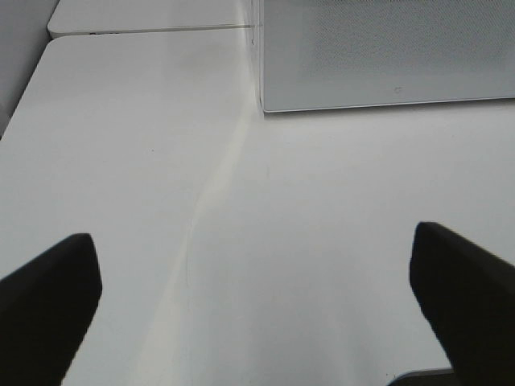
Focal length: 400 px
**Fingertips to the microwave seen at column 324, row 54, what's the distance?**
I estimate 40.1 cm.

